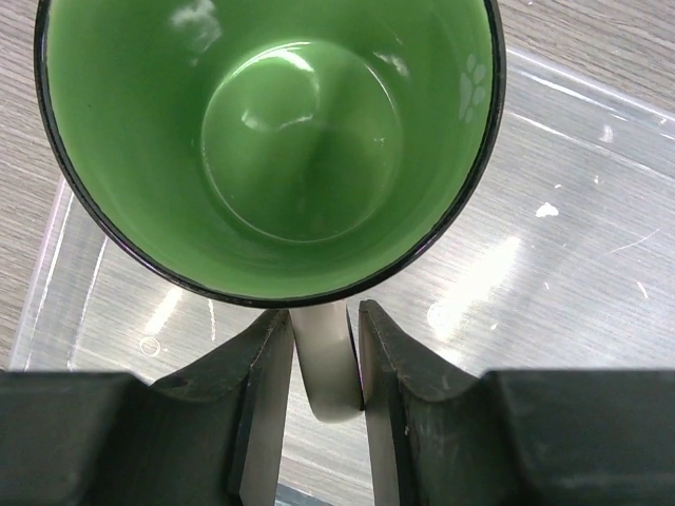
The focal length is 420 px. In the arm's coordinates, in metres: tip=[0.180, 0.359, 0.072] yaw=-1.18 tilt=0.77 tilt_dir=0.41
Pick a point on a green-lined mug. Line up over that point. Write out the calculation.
Green-lined mug: pixel (275, 152)
Spot straight below the gripper: (325, 307)
Error right in the image ≈ -0.019 m
Error up in the image ≈ 0.056 m
Image right, in the arm's axes = (cos(yaw), sin(yaw)) = (cos(-1.18), sin(-1.18)) = (0.381, -0.925)
Image up, in the arm's axes = (-sin(yaw), cos(yaw)) = (0.925, 0.381)
Move = error right × image right + error up × image up = -0.019 × (0.381, -0.925) + 0.056 × (0.925, 0.381) = (0.045, 0.039) m
Goal = tip + move = (0.180, 0.359) + (0.045, 0.039) = (0.225, 0.398) m
Length of the move = √(0.045² + 0.039²) = 0.060 m
Lined up to begin with (within 0.02 m)? 0.060 ≥ 0.02, so no
